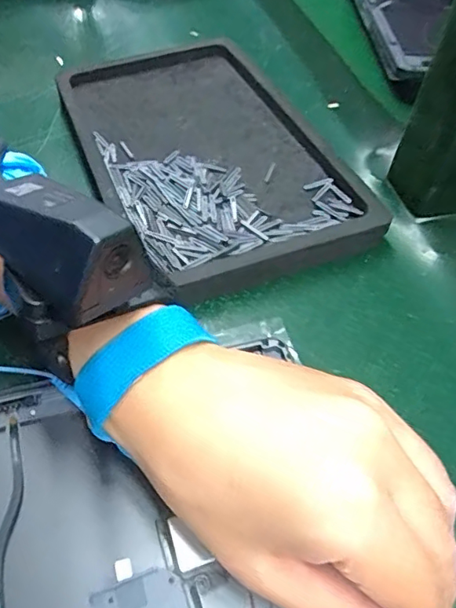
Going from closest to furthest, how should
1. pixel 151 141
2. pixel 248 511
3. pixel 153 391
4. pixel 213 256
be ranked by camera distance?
pixel 248 511
pixel 153 391
pixel 213 256
pixel 151 141

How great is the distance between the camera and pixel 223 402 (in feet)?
0.569

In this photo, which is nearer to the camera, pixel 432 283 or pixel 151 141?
pixel 432 283

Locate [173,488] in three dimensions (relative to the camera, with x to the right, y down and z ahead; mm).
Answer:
(-18, 59, 172)

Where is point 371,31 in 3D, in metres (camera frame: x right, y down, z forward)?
(0.128, -0.247, 0.477)

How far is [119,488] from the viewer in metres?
0.212

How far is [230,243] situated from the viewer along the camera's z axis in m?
0.303

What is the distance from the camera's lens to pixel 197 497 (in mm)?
166

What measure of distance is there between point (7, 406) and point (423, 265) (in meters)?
0.239

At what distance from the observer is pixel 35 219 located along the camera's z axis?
6.40 inches

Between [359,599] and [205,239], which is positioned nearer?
[359,599]

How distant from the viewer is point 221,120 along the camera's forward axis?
385 mm

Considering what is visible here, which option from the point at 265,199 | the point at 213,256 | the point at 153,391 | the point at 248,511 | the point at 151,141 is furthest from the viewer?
the point at 151,141

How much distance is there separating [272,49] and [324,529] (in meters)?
0.441

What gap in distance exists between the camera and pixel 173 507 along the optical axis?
0.588 feet

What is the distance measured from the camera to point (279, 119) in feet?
1.260

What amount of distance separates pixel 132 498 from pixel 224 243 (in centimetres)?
15.1

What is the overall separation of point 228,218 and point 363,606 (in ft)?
0.692

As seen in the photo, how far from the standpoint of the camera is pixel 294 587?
0.555 ft

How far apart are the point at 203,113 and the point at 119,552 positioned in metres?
0.305

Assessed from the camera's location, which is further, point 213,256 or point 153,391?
point 213,256

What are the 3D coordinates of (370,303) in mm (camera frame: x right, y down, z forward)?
(78, -1, 303)

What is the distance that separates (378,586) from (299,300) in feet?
0.572
